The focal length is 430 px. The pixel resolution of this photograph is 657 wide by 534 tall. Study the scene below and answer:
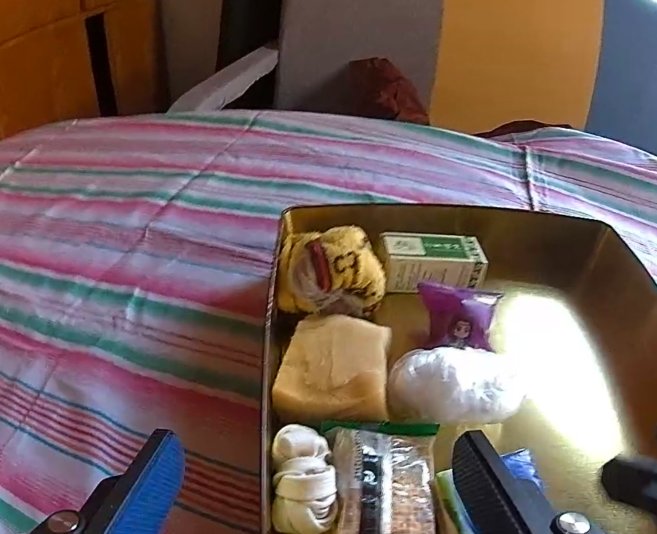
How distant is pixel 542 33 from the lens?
0.791 m

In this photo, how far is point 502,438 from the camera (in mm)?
222

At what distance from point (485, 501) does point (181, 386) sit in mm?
204

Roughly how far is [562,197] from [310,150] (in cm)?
29.7

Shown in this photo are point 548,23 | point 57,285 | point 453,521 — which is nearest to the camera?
point 453,521

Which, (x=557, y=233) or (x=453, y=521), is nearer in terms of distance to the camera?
(x=453, y=521)

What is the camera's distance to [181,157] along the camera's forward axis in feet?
1.547

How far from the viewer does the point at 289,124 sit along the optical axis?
52.6 centimetres

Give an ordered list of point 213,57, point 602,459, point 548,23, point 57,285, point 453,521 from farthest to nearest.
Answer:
1. point 213,57
2. point 548,23
3. point 57,285
4. point 602,459
5. point 453,521

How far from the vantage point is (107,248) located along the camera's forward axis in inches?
13.59

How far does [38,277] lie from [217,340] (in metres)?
0.191

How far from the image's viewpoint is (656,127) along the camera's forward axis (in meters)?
0.796

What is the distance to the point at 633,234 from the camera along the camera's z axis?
1.338 feet

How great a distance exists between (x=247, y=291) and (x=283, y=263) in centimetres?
6.2

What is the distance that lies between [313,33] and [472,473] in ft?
3.401

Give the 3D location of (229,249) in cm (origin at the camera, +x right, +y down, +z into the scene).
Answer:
(-8.0, -1.5, 34.3)

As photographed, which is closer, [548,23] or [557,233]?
[557,233]

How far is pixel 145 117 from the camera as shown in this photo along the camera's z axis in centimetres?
57.4

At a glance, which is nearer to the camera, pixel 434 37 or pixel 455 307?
pixel 455 307

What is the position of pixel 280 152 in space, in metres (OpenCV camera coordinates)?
(-0.054, -0.129, 0.472)

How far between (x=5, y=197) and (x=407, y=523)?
0.556 meters

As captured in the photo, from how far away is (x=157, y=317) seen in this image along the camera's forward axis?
28.7 centimetres

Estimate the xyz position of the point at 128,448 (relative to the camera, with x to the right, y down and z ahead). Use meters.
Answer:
(-0.113, 0.100, 0.208)
